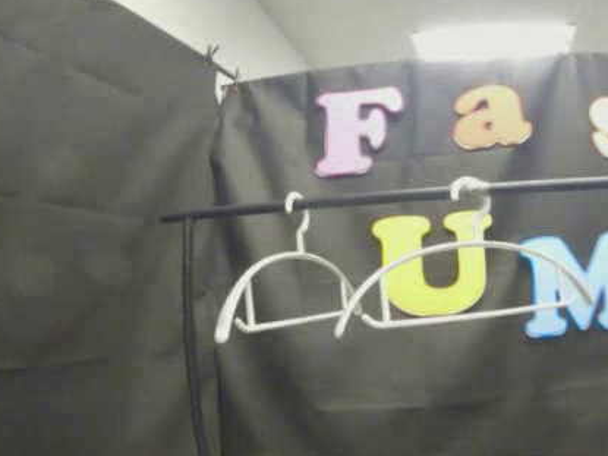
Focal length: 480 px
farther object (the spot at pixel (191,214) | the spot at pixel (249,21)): spot at pixel (249,21)
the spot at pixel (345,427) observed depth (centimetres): 105.9
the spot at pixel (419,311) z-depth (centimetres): 110.1
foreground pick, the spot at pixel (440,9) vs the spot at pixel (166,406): spot at pixel (166,406)
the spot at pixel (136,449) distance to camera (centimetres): 95.2
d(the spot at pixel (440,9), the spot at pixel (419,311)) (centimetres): 246.7
